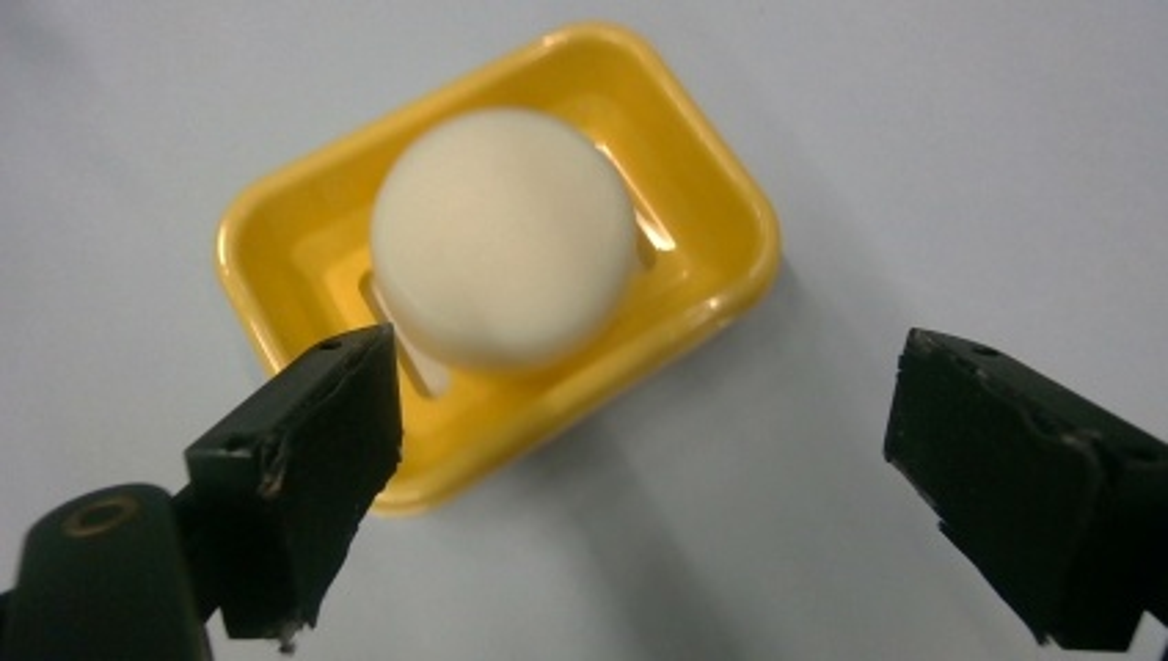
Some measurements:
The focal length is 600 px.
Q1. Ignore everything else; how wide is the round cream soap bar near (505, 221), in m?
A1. 0.062

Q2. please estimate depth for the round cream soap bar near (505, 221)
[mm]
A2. 139

